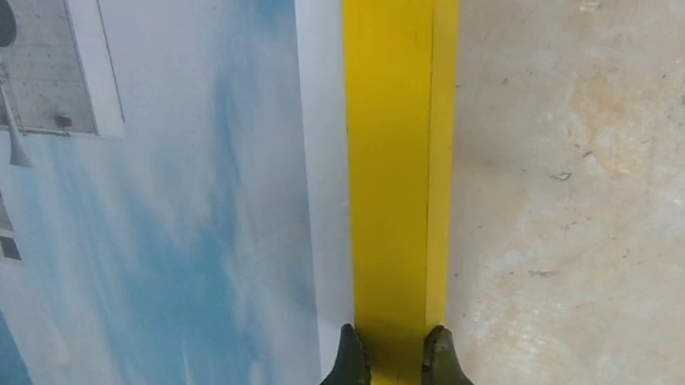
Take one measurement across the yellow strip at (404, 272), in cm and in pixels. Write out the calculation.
True size ≈ 2.2 cm
Edge pixels: (354, 272), (446, 272)
Size in the image = 446 - 354 = 92 px
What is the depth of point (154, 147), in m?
0.21
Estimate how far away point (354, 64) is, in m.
0.10
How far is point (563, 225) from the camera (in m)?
0.20
